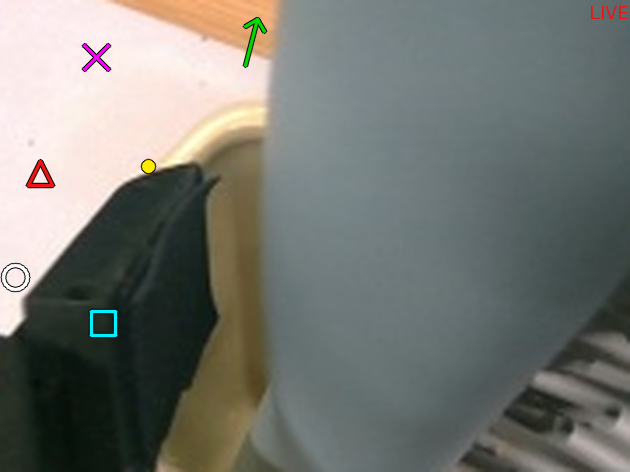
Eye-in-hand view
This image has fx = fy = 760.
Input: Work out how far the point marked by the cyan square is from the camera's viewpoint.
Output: ~75 mm
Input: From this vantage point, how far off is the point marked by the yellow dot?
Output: ~308 mm
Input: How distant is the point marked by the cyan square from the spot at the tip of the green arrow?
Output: ~320 mm
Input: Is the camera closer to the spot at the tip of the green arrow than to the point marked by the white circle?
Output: No
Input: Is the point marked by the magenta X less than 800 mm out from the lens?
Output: Yes
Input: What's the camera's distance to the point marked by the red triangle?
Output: ~316 mm
